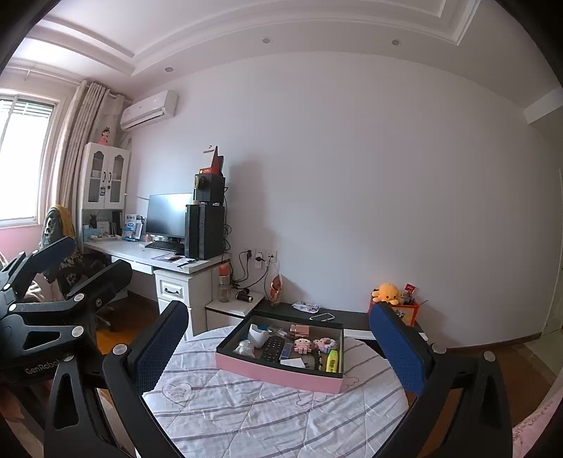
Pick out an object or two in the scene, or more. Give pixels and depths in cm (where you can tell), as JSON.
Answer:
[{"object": "white holder", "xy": [258, 335], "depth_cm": 51.3}, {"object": "white desk", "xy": [155, 257], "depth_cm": 133.8}, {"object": "chair", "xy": [53, 226]}, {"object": "orange plush", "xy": [387, 293], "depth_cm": 122.0}, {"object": "yellow highlighter", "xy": [331, 361], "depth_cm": 45.1}, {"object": "low dark shelf", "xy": [352, 319], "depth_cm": 134.2}]

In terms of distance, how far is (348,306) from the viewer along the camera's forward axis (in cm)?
148.3

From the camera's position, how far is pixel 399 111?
125.4cm

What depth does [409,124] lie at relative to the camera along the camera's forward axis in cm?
124.8

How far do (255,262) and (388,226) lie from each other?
100.7cm

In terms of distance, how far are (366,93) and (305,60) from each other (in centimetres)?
61.5

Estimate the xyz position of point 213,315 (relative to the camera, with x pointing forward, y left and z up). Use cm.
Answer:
(134.3, 42.2, -48.9)

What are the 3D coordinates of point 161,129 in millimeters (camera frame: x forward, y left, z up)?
(1830, 1216, 1172)

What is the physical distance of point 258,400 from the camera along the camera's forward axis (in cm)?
34.0

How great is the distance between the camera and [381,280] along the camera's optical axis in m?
1.407

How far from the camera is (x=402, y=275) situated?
1.363 metres

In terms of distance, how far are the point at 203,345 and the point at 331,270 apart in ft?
3.778

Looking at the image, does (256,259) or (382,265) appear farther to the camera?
(256,259)

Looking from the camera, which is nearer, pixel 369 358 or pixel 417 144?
pixel 369 358

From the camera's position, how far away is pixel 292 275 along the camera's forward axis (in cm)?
157.3

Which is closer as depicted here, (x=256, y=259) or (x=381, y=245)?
(x=381, y=245)

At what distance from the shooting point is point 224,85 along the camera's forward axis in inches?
63.19

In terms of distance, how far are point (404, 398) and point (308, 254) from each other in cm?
124.8
